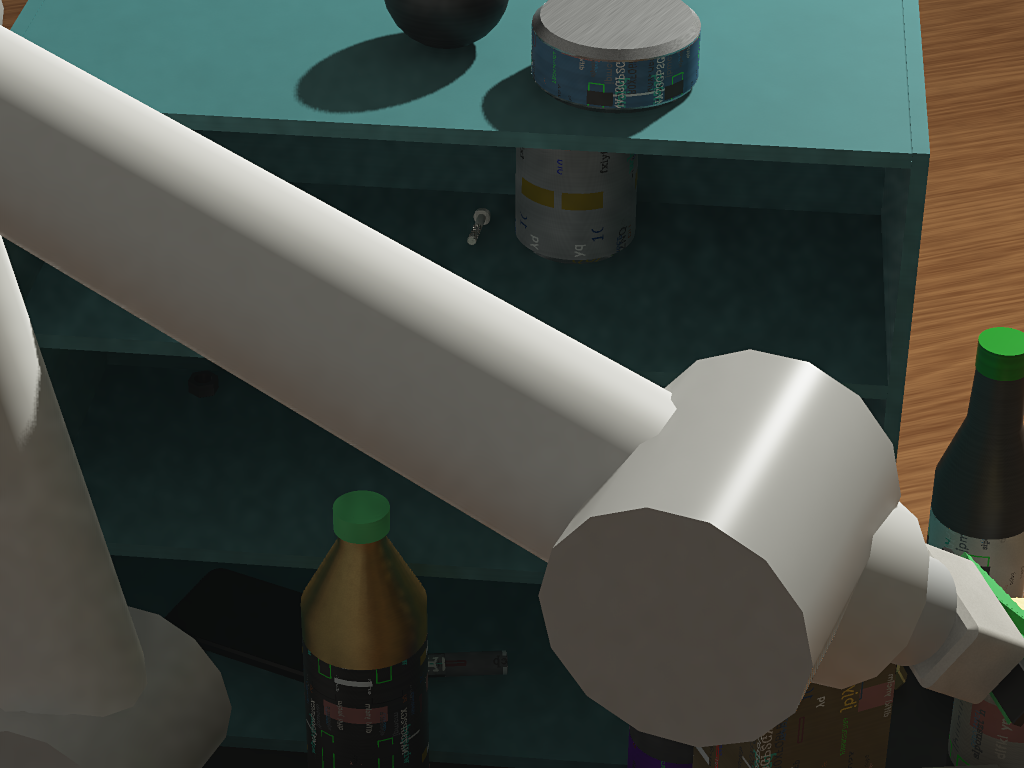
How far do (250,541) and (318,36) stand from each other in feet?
0.93

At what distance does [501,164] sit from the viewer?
1.47 metres

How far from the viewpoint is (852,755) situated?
1.30 m

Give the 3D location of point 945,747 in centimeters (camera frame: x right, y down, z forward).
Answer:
(25.3, 21.2, 150.2)

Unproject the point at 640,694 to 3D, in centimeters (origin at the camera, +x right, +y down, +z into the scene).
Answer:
(4.7, 11.3, 93.6)

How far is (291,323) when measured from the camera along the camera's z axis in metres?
1.00

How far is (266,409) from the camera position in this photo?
5.042ft

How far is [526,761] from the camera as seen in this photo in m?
1.48

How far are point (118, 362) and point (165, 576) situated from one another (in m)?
0.14

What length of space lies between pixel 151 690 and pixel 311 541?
14.4 centimetres

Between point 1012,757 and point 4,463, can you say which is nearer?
point 4,463

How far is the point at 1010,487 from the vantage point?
146.6cm

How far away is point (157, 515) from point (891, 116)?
0.47 metres

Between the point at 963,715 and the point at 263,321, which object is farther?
the point at 963,715

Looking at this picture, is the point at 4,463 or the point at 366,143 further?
the point at 366,143

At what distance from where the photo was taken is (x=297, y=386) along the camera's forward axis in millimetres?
1010

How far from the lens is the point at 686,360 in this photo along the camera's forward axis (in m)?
1.34
